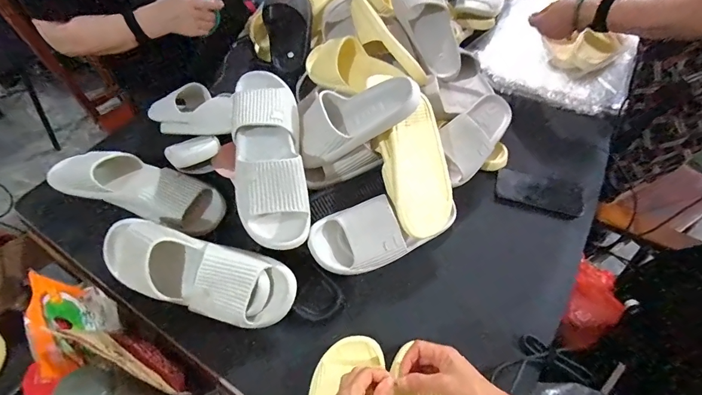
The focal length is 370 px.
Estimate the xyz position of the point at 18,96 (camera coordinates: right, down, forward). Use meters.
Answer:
(-1.747, -0.530, 1.937)

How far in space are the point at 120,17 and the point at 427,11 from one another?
0.64 m

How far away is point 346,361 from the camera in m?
0.53

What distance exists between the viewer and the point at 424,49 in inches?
32.75

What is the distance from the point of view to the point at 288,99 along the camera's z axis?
0.65m

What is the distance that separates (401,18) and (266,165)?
534mm

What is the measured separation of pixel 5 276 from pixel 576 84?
1.36 metres

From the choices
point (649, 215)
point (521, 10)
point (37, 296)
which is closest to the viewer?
point (37, 296)

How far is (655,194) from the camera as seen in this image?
1166 mm

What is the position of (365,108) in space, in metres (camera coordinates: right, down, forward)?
(0.024, -0.146, 0.603)

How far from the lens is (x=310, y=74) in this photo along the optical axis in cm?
78.8

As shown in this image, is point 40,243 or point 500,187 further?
point 40,243

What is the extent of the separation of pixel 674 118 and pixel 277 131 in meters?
0.90

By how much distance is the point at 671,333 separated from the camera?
0.80 m

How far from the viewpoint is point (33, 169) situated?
6.280 feet

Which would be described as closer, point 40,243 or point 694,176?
point 40,243

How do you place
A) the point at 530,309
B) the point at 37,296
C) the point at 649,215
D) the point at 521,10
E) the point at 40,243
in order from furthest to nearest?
the point at 649,215
the point at 521,10
the point at 40,243
the point at 530,309
the point at 37,296

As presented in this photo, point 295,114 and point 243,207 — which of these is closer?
point 243,207

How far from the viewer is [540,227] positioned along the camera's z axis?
743 millimetres

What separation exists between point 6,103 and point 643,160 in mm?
2743

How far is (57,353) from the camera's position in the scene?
0.47m

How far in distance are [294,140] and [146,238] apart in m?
0.28

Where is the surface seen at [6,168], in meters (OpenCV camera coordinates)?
(-1.747, -0.147, 1.869)
